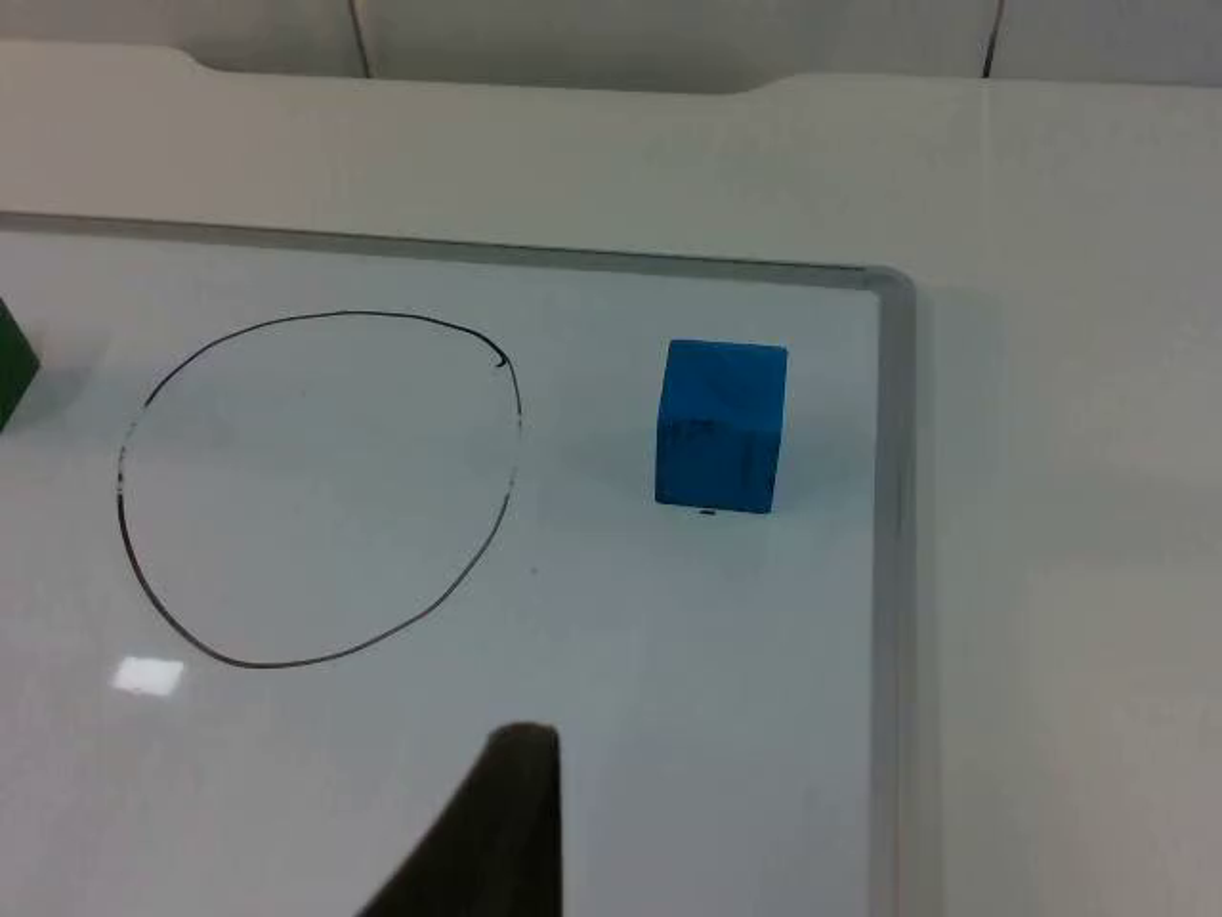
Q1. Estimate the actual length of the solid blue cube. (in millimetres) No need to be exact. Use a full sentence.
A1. Based on the photo, the length of the solid blue cube is estimated at 67 mm.

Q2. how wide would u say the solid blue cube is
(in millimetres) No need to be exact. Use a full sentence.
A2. The solid blue cube measures 46 mm across.

